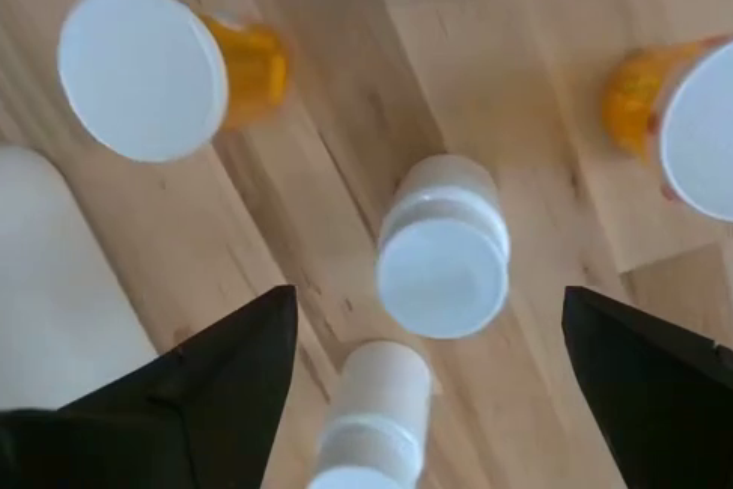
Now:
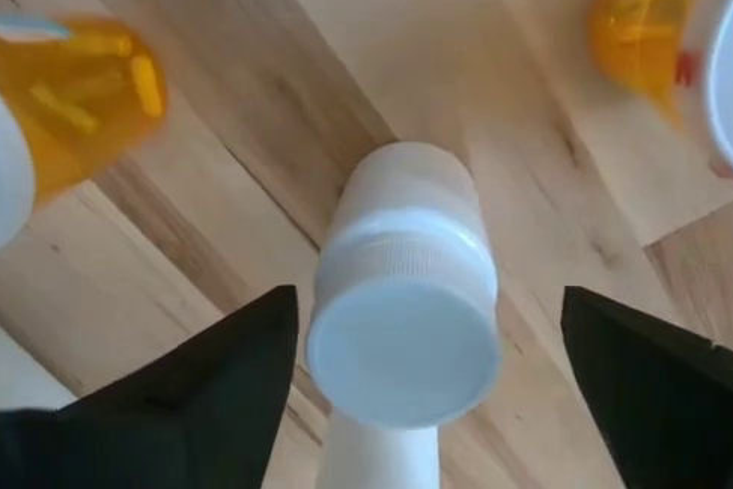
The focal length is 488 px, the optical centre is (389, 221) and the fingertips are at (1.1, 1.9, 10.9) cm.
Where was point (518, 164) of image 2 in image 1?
[534, 189]
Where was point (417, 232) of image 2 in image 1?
[460, 202]
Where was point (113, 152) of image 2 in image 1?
[239, 119]
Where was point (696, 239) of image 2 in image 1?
[661, 276]
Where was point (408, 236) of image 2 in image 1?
[456, 203]
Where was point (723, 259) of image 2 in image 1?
[680, 294]
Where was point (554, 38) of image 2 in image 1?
[577, 102]
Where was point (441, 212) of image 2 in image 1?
[478, 195]
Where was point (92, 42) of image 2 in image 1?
[255, 38]
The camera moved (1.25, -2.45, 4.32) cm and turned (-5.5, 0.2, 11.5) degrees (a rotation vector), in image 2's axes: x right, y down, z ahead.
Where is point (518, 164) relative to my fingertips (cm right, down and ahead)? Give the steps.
Same point in image 1: (534, 189)
Lens distortion: small
Without the rotation = (534, 189) rotated by (5.5, -0.2, -11.5) degrees = (520, 113)
Disparity in y = 113 - 164 = -51 px
Pixels from centre = 113 - 221 = -108 px
Depth = (focal length * move down - pixels from centre * move ahead) / disparity = (488 * (-2.45) - (-108) * 4.32) / (-51) = (-1195.6 - (-466.56)) / (-51) = -729.04 / (-51) = 14.3 cm
Right of the camera = (x - centre x) * depth / focal length = (518 - 389) * 14.3 / 488 = 3.8 cm
Down from the camera = (y - centre y) * depth / focal length = (164 - 221) * 14.3 / 488 = -1.7 cm
From the fingertips = (right, down, depth) - fingertips = (3.8, -1.7, 14.3) - (1.1, 1.9, 10.9) = (2.7, -3.6, 3.4) cm
Would the fingertips close on that exact spot? no
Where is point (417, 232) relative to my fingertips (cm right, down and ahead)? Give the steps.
Same point in image 1: (460, 202)
Lens distortion: small
Without the rotation = (460, 202) rotated by (5.5, -0.2, -11.5) degrees = (449, 141)
Disparity in y = 141 - 232 = -91 px
Pixels from centre = 141 - 221 = -80 px
Depth = (focal length * move down - pixels from centre * move ahead) / disparity = (488 * (-2.45) - (-80) * 4.32) / (-91) = (-1195.6 - (-345.6)) / (-91) = -850 / (-91) = 9.3 cm
Right of the camera = (x - centre x) * depth / focal length = (417 - 389) * 9.3 / 488 = 0.5 cm
Down from the camera = (y - centre y) * depth / focal length = (232 - 221) * 9.3 / 488 = 0.2 cm
From the fingertips = (right, down, depth) - fingertips = (0.5, 0.2, 9.3) - (1.1, 1.9, 10.9) = (-0.6, -1.7, -1.6) cm
Would the fingertips close on that exact spot? no
